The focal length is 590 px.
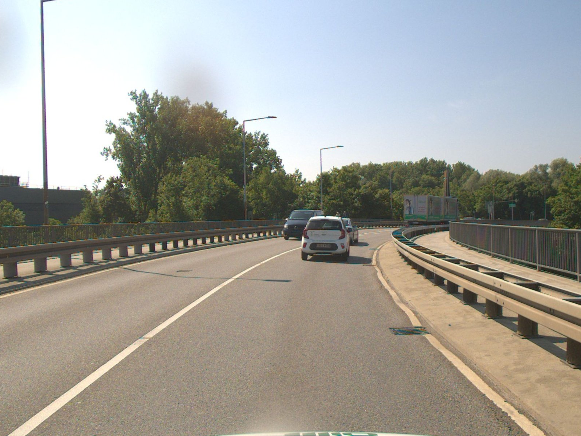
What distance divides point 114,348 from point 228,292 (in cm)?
479

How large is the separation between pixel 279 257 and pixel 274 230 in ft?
71.7

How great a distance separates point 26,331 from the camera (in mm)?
7695

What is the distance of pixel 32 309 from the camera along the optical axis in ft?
30.9

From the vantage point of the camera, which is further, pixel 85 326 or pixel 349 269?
pixel 349 269

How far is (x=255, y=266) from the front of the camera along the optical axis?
56.8ft

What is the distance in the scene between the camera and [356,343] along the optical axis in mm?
7088

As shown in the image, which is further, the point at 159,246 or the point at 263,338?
the point at 159,246

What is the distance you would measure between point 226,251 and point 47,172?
25.0 ft

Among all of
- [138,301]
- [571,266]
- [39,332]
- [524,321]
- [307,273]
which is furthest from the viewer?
[307,273]

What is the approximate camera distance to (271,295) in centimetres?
1112

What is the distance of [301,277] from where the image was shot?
14393 mm

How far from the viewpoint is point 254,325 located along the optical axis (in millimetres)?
8260

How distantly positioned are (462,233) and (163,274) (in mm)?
15236

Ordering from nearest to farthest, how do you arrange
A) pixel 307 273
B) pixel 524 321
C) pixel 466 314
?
pixel 524 321, pixel 466 314, pixel 307 273

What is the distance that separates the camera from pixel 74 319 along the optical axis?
331 inches

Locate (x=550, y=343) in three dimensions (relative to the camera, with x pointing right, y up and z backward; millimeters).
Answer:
(2818, -1295, -6315)

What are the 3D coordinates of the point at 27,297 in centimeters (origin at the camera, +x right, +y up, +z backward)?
(-473, -137, -1064)

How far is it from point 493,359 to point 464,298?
3831mm

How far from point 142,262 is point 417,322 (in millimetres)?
11751

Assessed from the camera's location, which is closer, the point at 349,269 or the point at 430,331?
the point at 430,331

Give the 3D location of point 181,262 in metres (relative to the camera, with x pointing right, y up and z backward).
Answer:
(-3.43, -1.34, -18.42)

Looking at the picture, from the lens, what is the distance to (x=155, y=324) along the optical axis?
812 cm
